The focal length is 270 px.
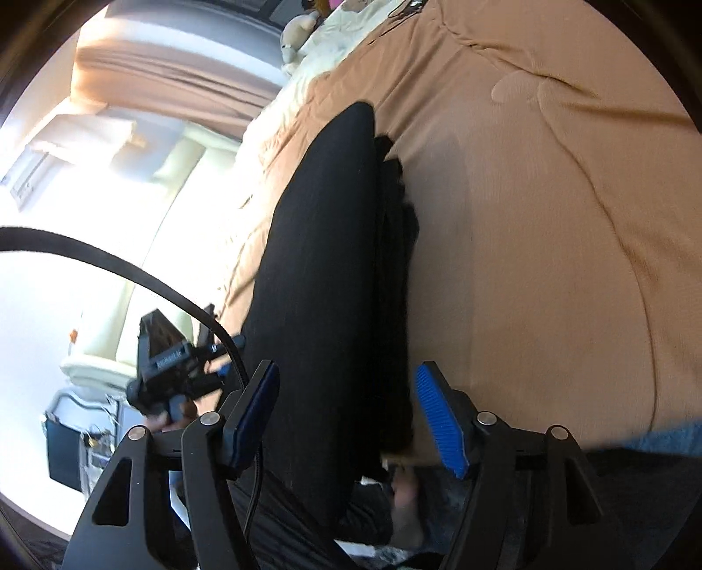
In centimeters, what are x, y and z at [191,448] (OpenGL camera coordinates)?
(-4.3, -4.4, -5.8)

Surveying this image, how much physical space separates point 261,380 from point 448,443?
0.07 metres

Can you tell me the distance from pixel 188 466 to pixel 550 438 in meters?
0.10

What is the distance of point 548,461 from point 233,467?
0.09 meters

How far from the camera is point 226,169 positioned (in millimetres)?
1506

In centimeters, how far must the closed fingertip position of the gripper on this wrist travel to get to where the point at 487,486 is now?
9.0

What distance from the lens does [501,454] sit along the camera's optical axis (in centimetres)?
5.7

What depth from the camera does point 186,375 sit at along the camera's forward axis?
26.0cm

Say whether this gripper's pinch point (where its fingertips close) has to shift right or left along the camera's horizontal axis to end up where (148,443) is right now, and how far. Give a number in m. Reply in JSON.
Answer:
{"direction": "left", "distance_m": 0.061}

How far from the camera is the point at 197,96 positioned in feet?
3.66

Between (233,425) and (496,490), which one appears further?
(233,425)

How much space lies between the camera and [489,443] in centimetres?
6.2

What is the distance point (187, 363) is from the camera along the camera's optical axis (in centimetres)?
25.3

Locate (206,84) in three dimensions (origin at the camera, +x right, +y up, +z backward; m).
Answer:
(-0.785, 1.158, -1.054)

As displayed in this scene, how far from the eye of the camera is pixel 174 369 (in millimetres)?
246

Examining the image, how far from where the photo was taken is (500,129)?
0.14m

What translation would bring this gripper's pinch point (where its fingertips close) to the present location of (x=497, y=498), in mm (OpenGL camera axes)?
(34, -12, 87)

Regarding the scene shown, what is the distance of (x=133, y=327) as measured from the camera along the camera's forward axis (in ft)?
3.58

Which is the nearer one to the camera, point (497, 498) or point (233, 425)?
point (497, 498)

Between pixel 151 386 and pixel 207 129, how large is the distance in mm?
1702

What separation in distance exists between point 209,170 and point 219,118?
34.0 cm

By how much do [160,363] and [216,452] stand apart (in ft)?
0.80

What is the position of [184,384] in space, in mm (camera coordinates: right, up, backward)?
(-187, -109, -263)
